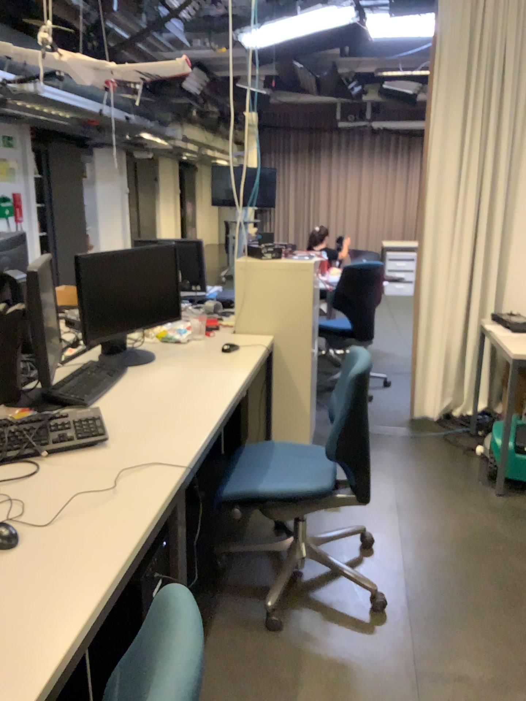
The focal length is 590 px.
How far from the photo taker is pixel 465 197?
356 cm

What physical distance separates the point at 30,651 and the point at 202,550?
1379 millimetres

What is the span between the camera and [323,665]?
6.08 feet

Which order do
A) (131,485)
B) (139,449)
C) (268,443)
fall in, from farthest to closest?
(268,443) → (139,449) → (131,485)

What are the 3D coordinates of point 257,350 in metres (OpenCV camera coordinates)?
(-0.03, 0.01, 2.73)

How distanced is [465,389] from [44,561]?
10.3ft

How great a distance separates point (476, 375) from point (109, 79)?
2751 mm

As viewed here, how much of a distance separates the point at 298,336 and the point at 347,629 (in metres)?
1.47

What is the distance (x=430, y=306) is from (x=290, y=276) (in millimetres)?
1191

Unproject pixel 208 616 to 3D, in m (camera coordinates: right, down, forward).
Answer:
(-0.19, 0.92, 2.03)

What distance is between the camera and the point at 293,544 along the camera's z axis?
227cm

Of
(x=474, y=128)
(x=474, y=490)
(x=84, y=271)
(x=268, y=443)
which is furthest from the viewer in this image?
(x=474, y=128)

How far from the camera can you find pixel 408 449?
137 inches

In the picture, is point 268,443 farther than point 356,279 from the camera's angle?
No

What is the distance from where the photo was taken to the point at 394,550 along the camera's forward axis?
2.47 meters

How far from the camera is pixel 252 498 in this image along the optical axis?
2.07m

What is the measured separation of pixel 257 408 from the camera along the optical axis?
10.3 ft

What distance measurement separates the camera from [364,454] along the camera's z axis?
6.96 ft

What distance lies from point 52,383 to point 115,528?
1.01 m

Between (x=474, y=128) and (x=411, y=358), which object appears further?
(x=411, y=358)

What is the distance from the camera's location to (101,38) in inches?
130

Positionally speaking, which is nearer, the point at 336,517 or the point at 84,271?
the point at 84,271

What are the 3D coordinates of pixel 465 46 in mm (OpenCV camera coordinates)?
(1149, -1720, 3354)
